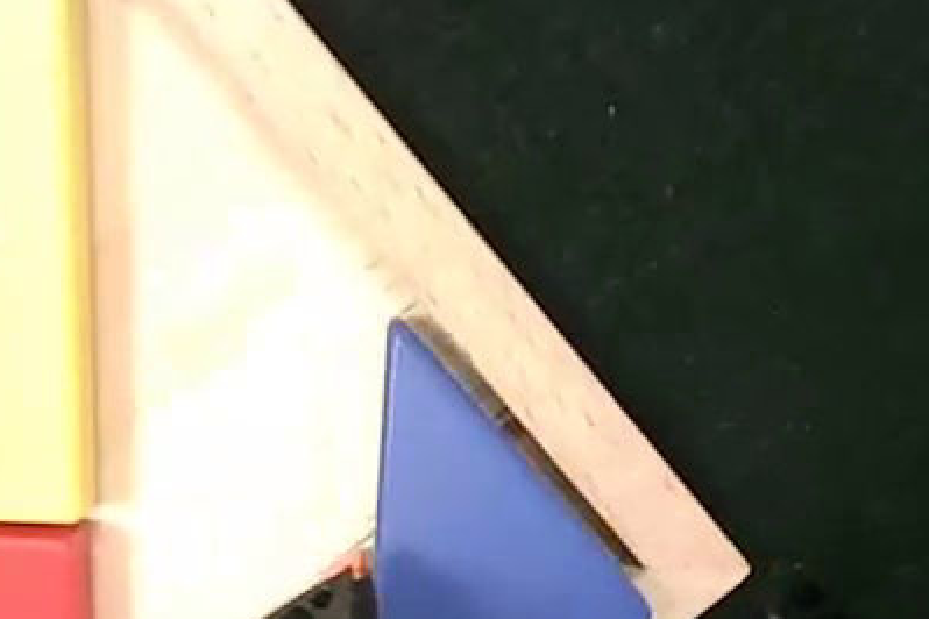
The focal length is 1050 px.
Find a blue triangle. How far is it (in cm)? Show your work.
Pixel: (504, 599)
Endpoints: (377, 581), (639, 596)
Size in pixels = √((639 − 377)² + (596 − 581)²) = 262 px
Real size ≈ 3.2 cm
Distance from the camera = focal length × real size / size in pixels = 1050 × 3.2 / 262 = 12.8 cm
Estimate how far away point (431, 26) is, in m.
0.12
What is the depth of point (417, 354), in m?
0.12
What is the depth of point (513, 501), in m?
0.13
